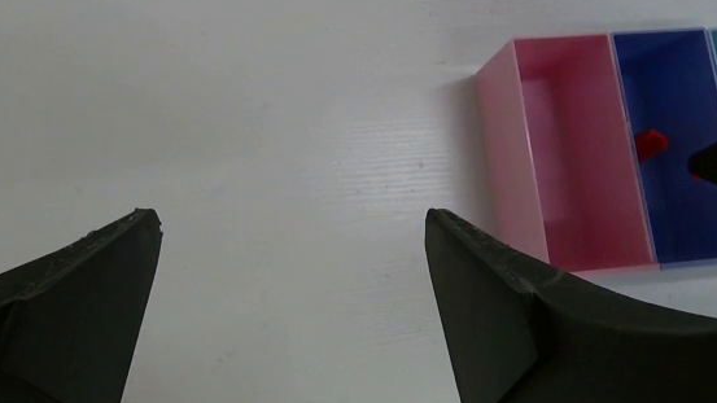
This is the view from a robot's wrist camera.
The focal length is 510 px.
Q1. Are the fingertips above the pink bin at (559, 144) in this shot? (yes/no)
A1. no

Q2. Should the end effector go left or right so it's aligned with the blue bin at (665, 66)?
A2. right

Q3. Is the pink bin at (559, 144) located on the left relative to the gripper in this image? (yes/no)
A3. no

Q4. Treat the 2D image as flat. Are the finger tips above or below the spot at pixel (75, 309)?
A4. above

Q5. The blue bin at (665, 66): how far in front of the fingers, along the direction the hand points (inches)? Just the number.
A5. 8.9

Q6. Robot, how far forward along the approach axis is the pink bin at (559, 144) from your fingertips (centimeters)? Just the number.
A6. 18.9

